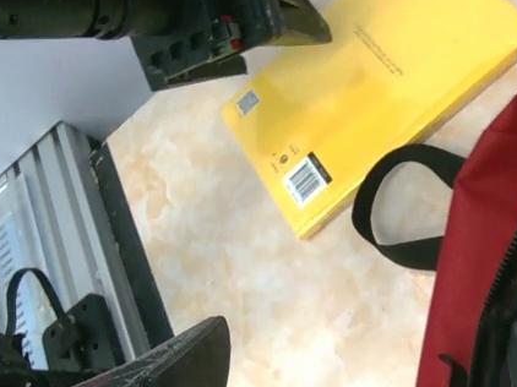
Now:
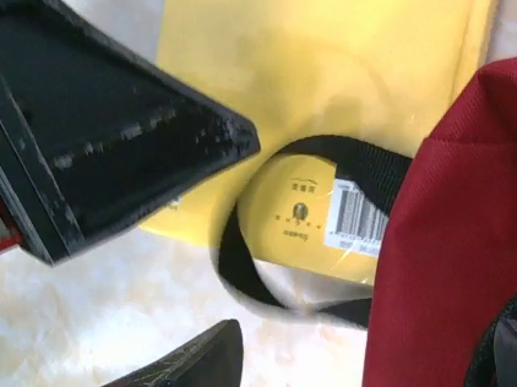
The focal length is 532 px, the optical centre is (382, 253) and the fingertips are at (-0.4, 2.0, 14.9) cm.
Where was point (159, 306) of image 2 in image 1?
[298, 260]
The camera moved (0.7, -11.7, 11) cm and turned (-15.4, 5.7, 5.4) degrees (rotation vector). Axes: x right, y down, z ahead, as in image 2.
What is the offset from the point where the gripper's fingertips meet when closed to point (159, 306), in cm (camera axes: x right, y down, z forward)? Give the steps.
In image 1: (298, 260)
Lens distortion: small
Without the rotation = (298, 260) rotated by (15.4, -5.7, -5.4) degrees = (233, 124)
Parallax in y = 124 − 306 = -182 px
Pixels from centre = 124 − 253 = -129 px
Depth = (focal length × move down − pixels from centre × move ahead) / parallax = (532 × (-11.7) − (-129) × 11) / (-182) = (-6224.4 − (-1419)) / (-182) = -4805.4 / (-182) = 26.4 cm
Right of the camera = (x − centre x) × depth / focal length = (159 − 382) × 26.4 / 532 = -11.1 cm
Down from the camera = (y − centre y) × depth / focal length = (306 − 253) × 26.4 / 532 = 2.6 cm
Offset = (right, down, depth) − fingertips = (-11.1, 2.6, 26.4) − (-0.4, 2.0, 14.9) = (-10.7, 0.6, 11.5) cm
Would the fingertips close on that exact spot? no
